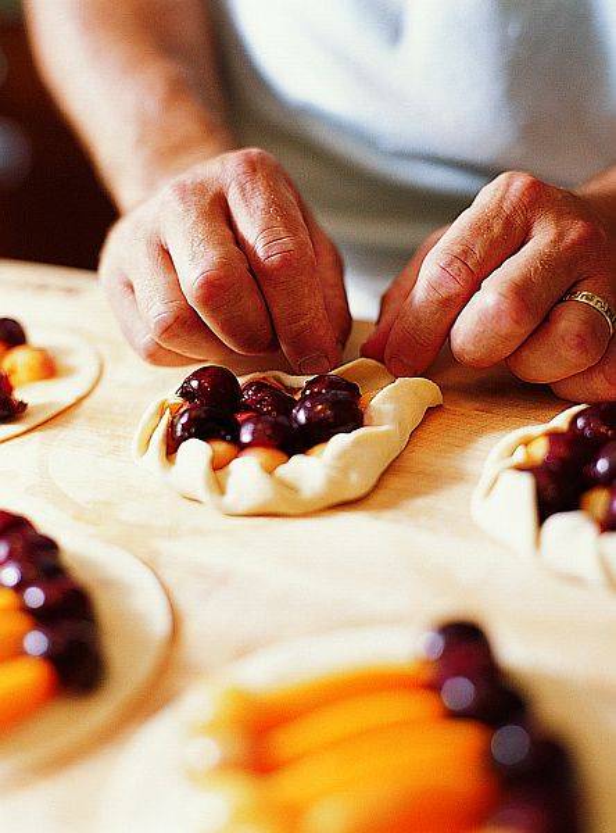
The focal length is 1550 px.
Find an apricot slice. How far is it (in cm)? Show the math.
Pixel: (386, 762)
Edge pixels: (267, 785), (489, 740)
Size in the image = √((489 - 267)² + (785 - 740)²) = 227 px
Actual size ≈ 5.9 cm
Depth = focal length · actual size / size in the image = 1550 · 5.9 / 227 = 40.3 cm
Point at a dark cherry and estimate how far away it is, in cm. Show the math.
Pixel: (483, 700)
Edge pixels: (441, 689), (525, 711)
Size in the image = √((525 - 441)² + (711 - 689)²) = 87 px
Actual size ≈ 2.3 cm
Depth = focal length · actual size / size in the image = 1550 · 2.3 / 87 = 41.0 cm
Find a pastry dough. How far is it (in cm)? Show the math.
Pixel: (303, 469)
Edge pixels: (164, 478), (441, 400)
Size in the image = √((441 - 164)² + (478 - 400)²) = 288 px
Actual size ≈ 10.0 cm
Depth = focal length · actual size / size in the image = 1550 · 10.0 / 288 = 53.8 cm
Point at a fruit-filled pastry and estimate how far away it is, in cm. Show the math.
Pixel: (282, 435)
Edge pixels: (135, 454), (440, 401)
Size in the image = √((440 - 135)² + (454 - 401)²) = 310 px
Actual size ≈ 11.1 cm
Depth = focal length · actual size / size in the image = 1550 · 11.1 / 310 = 55.5 cm
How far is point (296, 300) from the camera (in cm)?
57.9
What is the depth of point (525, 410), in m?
0.591
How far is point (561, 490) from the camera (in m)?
0.512
